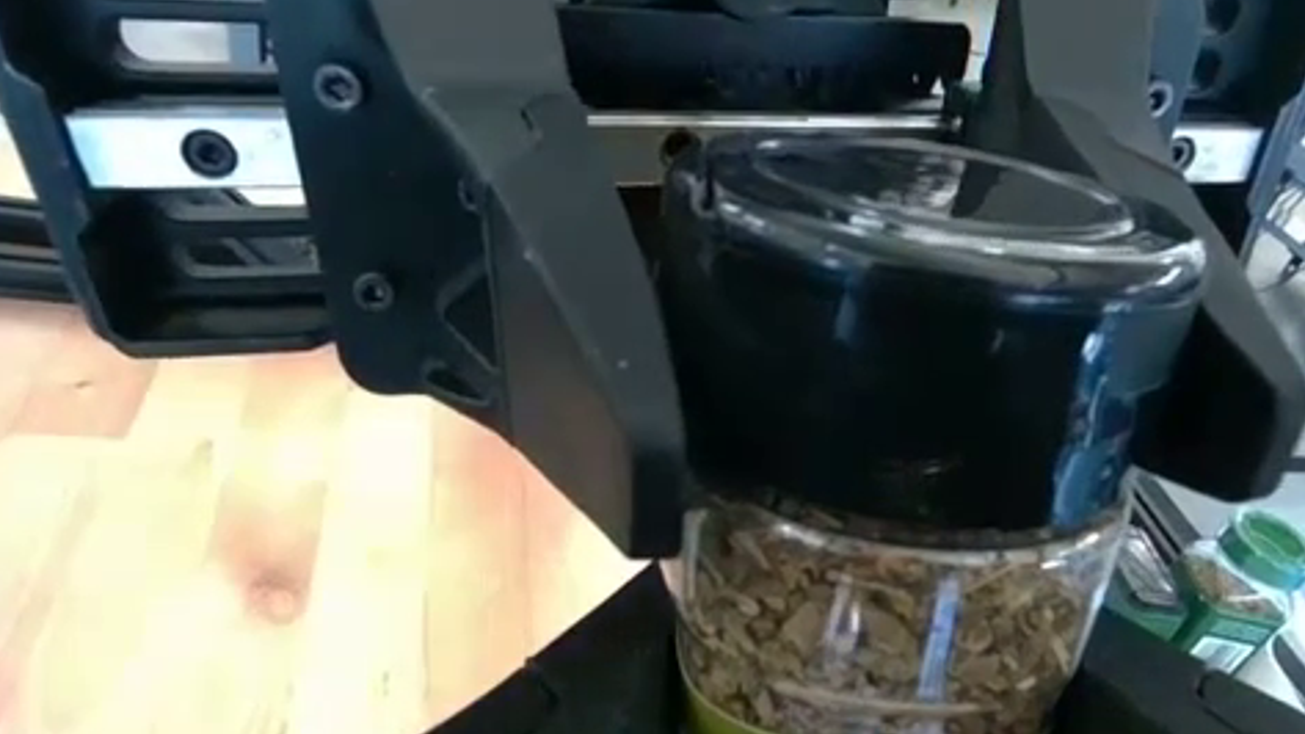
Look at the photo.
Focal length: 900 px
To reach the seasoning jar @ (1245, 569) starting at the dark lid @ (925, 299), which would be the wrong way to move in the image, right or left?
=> left
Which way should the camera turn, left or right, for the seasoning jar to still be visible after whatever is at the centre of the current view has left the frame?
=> right
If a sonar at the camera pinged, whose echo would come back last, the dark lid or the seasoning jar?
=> the seasoning jar
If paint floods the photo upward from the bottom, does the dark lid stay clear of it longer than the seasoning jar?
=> yes
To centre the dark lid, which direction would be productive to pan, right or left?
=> right
